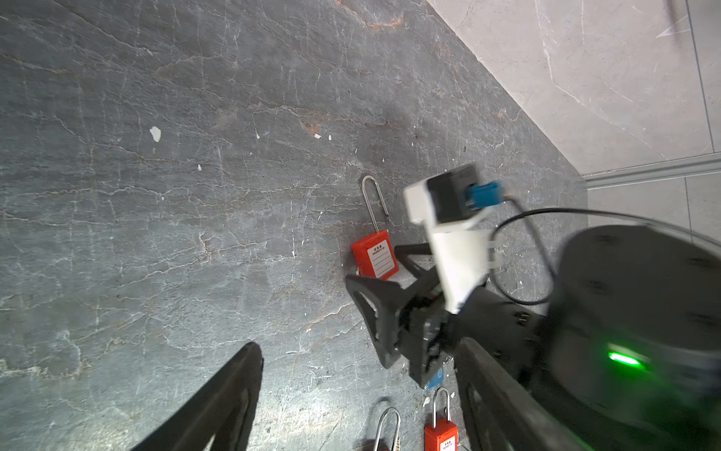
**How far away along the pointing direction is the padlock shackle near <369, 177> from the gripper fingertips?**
215 millimeters.

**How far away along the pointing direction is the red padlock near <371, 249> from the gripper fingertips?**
155 millimeters.

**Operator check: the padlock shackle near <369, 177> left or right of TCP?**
Right.

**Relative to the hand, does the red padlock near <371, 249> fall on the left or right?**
Right.

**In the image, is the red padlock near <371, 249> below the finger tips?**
No.

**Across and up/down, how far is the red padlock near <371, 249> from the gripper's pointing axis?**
15 millimeters right and 59 millimeters down.

